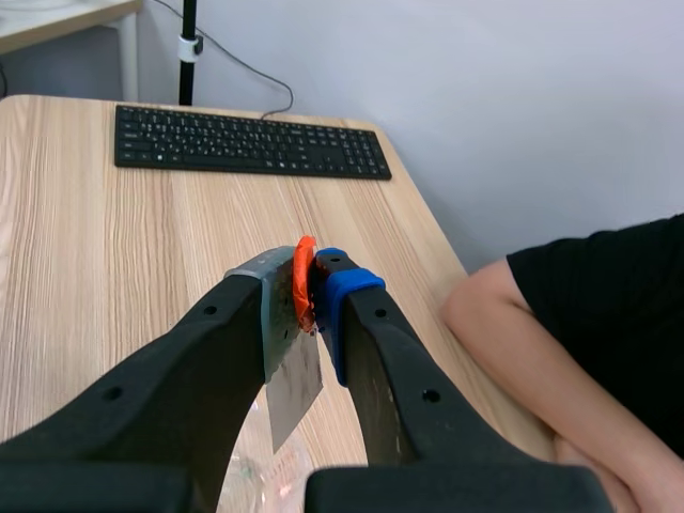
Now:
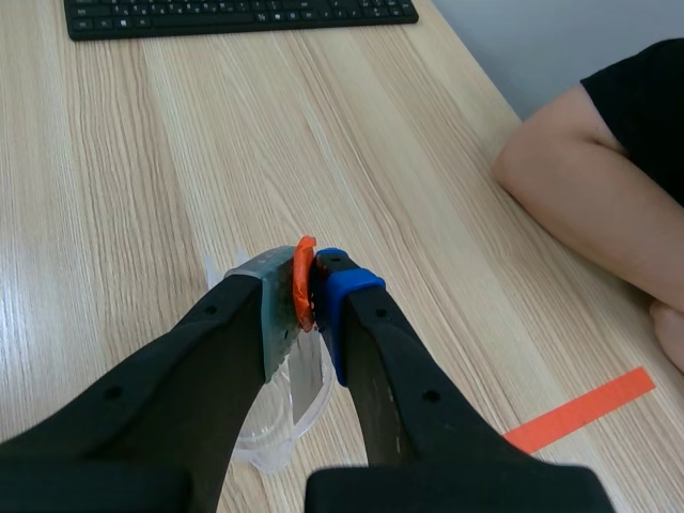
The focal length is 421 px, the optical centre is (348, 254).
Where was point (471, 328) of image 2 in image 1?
hidden
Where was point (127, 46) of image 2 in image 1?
[159, 176]
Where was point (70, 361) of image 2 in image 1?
hidden
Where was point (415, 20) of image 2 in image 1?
[388, 179]
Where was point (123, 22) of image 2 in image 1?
[159, 157]
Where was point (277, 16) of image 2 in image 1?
[281, 164]
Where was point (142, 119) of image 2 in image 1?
[164, 238]
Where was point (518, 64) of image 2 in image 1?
[468, 216]
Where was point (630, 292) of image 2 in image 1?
[540, 423]
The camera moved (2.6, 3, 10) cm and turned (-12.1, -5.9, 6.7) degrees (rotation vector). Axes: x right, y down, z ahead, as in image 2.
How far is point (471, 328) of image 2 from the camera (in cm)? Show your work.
Match in image 1: hidden, so can't triangulate
Depth: about 35.7 cm
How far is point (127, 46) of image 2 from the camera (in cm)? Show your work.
Match in image 1: (159, 176)
Lens distortion: small
With the camera's turn undone = (159, 176) rotated by (12.1, 5.9, -6.7) degrees = (187, 106)
Disparity in x = 187 - 127 = 60 px
Pixels from centre = 187 - 348 = -161 px
Depth = (focal length * move right - pixels from centre * move ahead) / disparity = (421 * 2.6 - (-161) * 10) / 60 = (1094.6 - (-1610)) / 60 = 2704.6 / 60 = 45.1 cm
